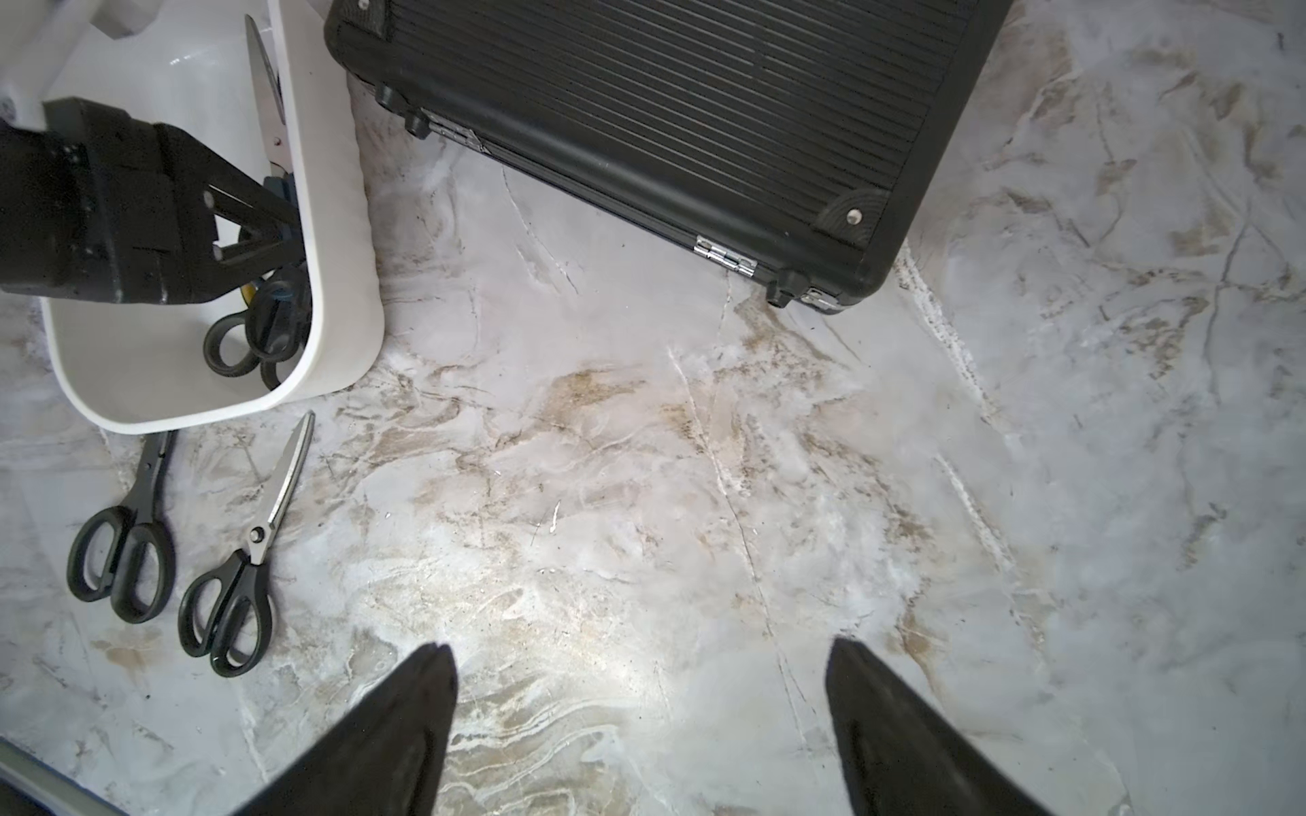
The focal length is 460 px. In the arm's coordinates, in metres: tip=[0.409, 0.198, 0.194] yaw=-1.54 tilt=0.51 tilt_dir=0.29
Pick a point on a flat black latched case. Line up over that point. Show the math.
Flat black latched case: pixel (671, 106)
Spot straight below the gripper: (688, 506)
Offset right in the picture ≈ -0.004 m
Offset up in the picture ≈ 0.179 m
Picture right, in the arm's axes = (cos(yaw), sin(yaw)) = (cos(-1.54), sin(-1.54)) = (0.031, -1.000)
Picture up, in the arm's axes = (-sin(yaw), cos(yaw)) = (1.000, 0.031)
Move = offset right · picture right + offset up · picture up = -0.004 · (0.031, -1.000) + 0.179 · (1.000, 0.031) = (0.179, 0.010) m
New position = tip + move = (0.409, 0.198) + (0.179, 0.010) = (0.588, 0.208) m
Length of the move = √(0.179² + 0.010²) = 0.179 m
Lined up to begin with (within 0.02 m)? 0.179 ≥ 0.02, so no
